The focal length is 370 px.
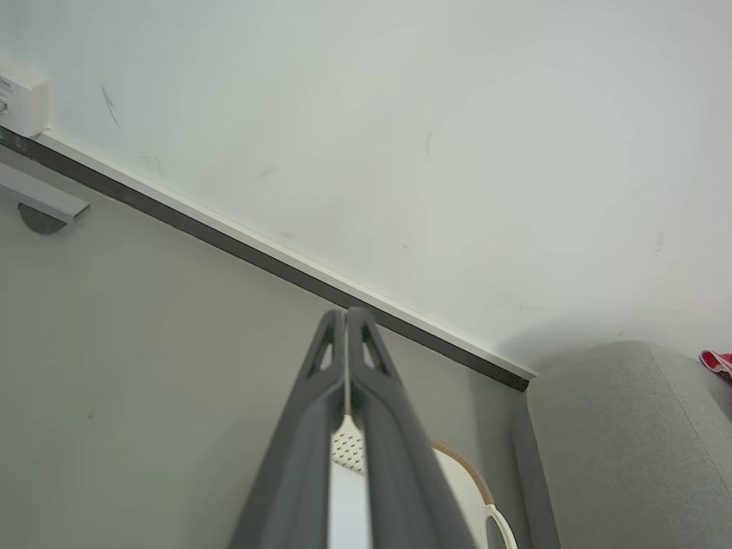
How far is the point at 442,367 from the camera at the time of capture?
833 millimetres

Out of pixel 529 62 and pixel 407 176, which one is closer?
pixel 529 62

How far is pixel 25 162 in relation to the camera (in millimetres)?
613

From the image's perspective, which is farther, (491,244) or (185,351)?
(491,244)

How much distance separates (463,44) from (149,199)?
1.901 ft

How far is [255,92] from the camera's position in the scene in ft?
1.815

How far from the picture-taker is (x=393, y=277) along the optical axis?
746 millimetres

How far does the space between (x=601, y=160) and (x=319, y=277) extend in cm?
50.4

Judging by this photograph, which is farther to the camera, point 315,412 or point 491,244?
point 491,244

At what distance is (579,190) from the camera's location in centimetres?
61.2

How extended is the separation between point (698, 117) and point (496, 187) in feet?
0.897

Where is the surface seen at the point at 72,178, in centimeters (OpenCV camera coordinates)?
(-54.2, -18.0, 64.3)

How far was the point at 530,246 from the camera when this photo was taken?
680 mm

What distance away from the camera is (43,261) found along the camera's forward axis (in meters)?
0.521

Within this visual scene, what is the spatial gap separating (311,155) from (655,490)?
0.666 m

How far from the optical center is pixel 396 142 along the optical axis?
0.586 meters

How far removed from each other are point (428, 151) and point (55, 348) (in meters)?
0.600

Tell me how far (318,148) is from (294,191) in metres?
0.089

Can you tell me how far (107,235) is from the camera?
611mm

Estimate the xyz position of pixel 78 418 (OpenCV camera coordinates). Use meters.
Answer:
(-0.352, 0.177, 0.413)

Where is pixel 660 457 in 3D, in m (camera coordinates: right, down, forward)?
(0.385, 0.239, 0.489)

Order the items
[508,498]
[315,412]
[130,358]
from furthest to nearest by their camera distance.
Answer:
[508,498]
[130,358]
[315,412]

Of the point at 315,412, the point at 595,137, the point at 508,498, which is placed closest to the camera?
the point at 315,412
